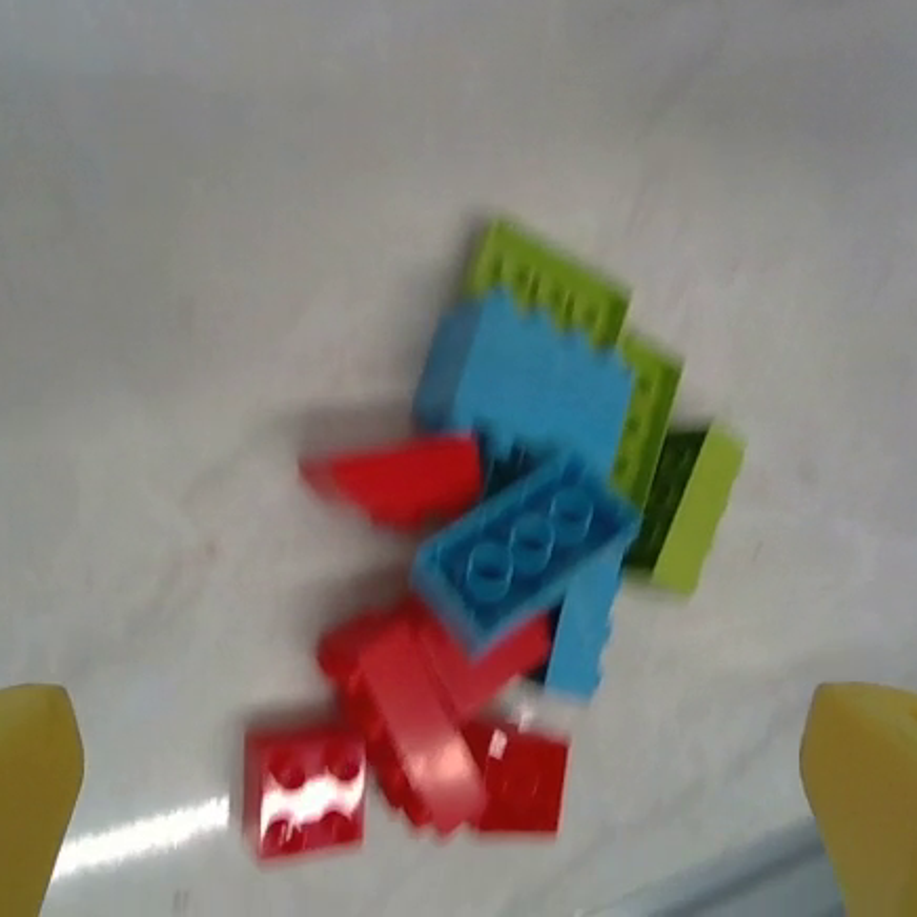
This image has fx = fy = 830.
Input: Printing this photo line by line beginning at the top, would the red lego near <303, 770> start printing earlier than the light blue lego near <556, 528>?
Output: no
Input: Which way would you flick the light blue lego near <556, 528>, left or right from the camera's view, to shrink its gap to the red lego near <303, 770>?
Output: left
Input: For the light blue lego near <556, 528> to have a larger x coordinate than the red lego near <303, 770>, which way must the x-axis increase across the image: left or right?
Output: right
